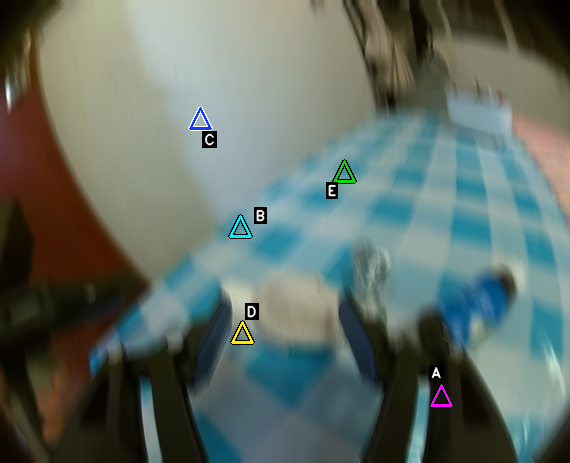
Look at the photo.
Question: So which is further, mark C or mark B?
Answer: mark C

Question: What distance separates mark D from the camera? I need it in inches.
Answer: 6.9

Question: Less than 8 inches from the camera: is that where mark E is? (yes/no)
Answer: No.

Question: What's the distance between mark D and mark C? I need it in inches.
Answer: 20.1

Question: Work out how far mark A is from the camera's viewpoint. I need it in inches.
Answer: 1.8

